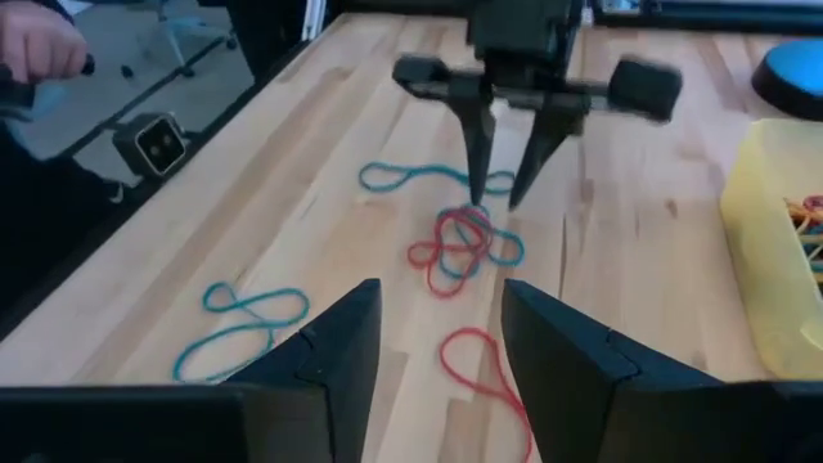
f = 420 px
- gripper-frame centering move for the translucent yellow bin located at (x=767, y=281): right: 8.1 in, then down: 2.4 in
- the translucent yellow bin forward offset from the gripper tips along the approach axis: 5.0 in
